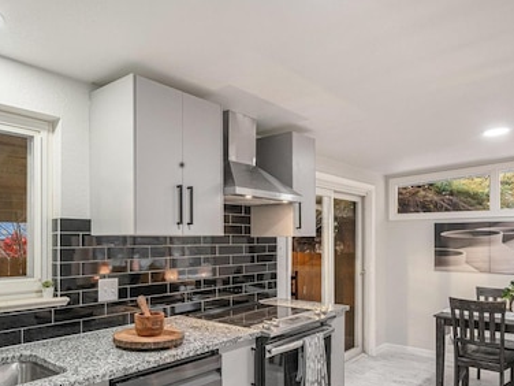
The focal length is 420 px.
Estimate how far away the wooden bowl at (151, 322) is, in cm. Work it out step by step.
Edges: (134, 323), (164, 323)
Physical span ≈ 15.2 cm
Span in the image = 164 - 134 = 30 px
Depth = focal length * physical span / span in the image = 420 * 15.2 / 30 = 212.8 cm
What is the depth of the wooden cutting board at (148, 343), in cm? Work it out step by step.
Edges: (112, 340), (184, 338)
Physical span ≈ 33.9 cm
Span in the image = sqrt((184 - 112)^2 + (340 - 338)^2) = 72 px
Depth = focal length * physical span / span in the image = 420 * 33.9 / 72 = 197.8 cm
